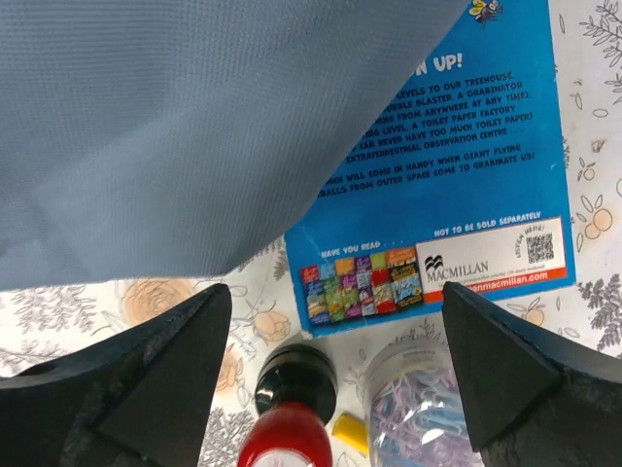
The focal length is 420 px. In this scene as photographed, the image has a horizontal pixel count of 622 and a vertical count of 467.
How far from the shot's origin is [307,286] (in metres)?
0.19

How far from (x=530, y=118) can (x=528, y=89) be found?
0.01m

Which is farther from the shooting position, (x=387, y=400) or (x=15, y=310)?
(x=15, y=310)

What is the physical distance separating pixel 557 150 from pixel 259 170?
5.38 inches

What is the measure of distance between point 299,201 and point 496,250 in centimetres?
10.7

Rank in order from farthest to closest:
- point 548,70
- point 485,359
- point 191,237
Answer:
1. point 548,70
2. point 191,237
3. point 485,359

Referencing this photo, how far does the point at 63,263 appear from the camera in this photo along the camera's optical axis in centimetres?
14.9

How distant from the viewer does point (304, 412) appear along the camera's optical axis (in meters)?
0.17

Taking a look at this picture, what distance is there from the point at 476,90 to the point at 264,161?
4.31 inches

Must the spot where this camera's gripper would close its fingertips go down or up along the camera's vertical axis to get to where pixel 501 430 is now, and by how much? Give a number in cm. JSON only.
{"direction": "down", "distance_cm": 2.5}

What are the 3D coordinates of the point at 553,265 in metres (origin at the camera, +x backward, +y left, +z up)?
(-0.185, -0.111, -0.014)

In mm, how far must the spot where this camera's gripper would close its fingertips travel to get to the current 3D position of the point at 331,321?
45

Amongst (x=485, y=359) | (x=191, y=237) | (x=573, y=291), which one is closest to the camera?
(x=485, y=359)

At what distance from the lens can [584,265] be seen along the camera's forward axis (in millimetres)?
205

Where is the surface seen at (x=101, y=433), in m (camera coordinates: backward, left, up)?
(-0.071, 0.035, -0.033)

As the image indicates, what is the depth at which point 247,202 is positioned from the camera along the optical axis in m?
0.13

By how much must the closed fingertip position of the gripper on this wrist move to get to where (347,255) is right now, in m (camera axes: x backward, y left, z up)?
(-0.039, -0.008, 0.010)

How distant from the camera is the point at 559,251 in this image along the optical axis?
18.4 cm

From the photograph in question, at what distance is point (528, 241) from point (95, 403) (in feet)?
0.58

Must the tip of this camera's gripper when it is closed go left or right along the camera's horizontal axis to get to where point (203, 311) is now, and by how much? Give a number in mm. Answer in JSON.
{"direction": "left", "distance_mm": 39}

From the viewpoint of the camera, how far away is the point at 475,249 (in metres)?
0.18

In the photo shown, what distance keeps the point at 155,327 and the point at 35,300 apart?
0.16 meters

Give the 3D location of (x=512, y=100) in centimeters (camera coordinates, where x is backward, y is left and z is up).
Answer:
(-17.5, -8.7, 5.7)

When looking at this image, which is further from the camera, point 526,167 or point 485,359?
point 526,167

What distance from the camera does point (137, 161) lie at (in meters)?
0.12

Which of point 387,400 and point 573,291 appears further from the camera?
point 573,291

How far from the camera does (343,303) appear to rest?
0.19 meters
